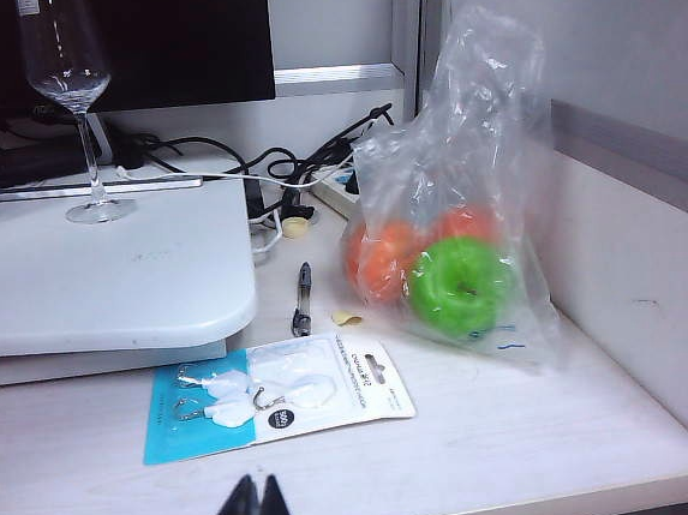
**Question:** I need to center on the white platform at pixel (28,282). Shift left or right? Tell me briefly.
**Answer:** Looks like left.

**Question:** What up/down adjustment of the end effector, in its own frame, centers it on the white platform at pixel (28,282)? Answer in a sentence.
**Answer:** Move 6.2 inches down.

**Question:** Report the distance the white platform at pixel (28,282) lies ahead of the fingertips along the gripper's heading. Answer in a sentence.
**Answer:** It's 12.0 inches.

